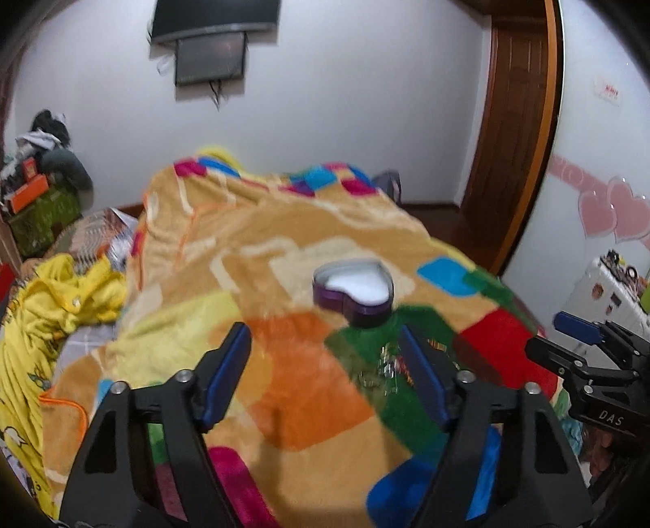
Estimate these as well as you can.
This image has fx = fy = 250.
Q1. At what distance from the camera does the surface at (180,302) appear (centimetres)? No need to be exact.
A1. approx. 28 centimeters

Q2. In three-dimensional space, how far apart are the surface at (332,273) and the surface at (197,260) (centimetres)? No need to be exact.
A2. approx. 23 centimeters

Q3. Give me the depth of the surface at (491,115). Give it in centimetres. No need to be exact.
A3. approx. 148 centimeters

